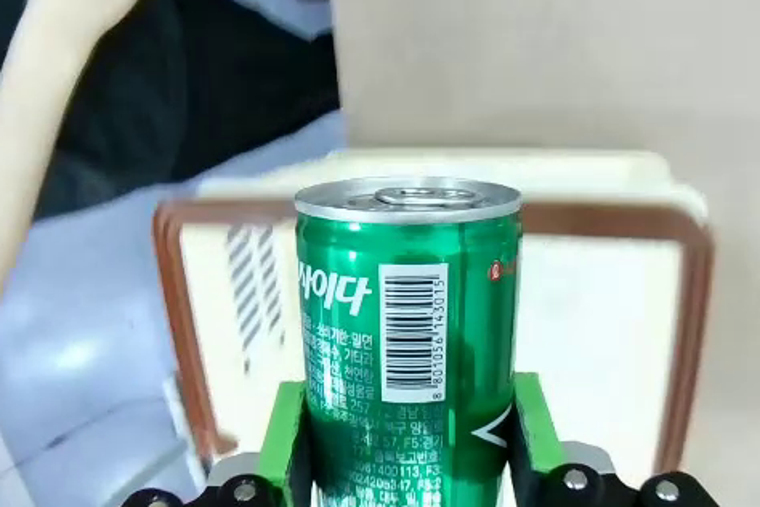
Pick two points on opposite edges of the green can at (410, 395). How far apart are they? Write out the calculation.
Real size ≈ 4.6 cm
Edge pixels: (308, 395), (512, 395)
Apparent size = 512 - 308 = 204 px
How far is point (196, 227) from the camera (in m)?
0.263
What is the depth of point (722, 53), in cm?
33.9
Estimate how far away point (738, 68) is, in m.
0.338
